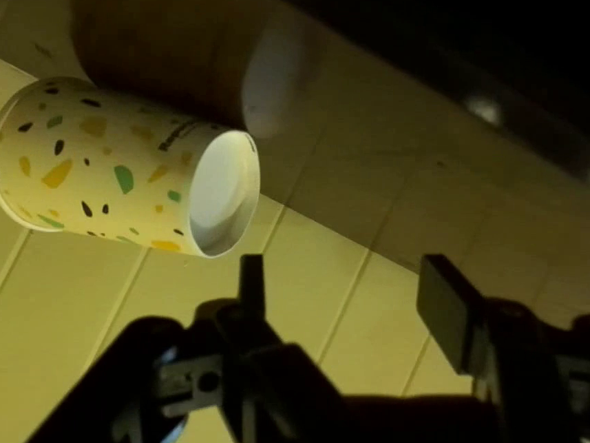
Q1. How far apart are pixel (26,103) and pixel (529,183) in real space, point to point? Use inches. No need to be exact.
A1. 8

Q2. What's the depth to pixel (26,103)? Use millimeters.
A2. 230

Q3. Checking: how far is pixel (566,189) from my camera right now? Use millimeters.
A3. 135

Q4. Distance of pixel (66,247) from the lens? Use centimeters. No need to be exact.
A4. 36

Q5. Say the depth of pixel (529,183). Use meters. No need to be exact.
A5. 0.14

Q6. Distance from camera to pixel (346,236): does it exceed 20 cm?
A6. Yes

